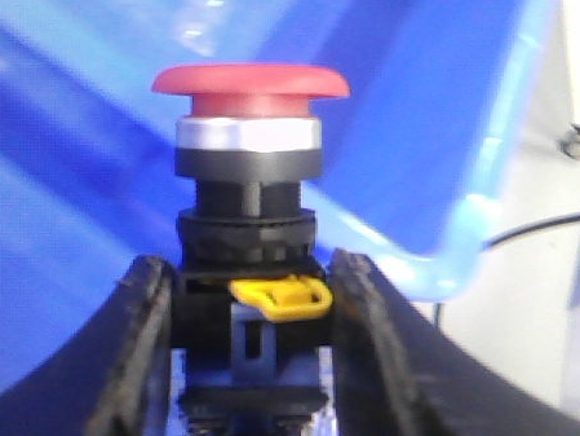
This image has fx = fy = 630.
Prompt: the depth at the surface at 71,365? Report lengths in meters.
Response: 0.082 meters.

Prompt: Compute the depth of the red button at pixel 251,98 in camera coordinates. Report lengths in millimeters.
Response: 113 millimeters.

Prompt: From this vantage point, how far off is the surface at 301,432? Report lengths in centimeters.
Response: 11.9 centimeters.

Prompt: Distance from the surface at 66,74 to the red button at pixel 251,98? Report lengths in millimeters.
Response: 93 millimeters.

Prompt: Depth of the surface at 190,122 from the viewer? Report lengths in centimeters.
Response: 11.4 centimeters.

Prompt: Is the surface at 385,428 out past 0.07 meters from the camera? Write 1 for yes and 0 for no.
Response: 1

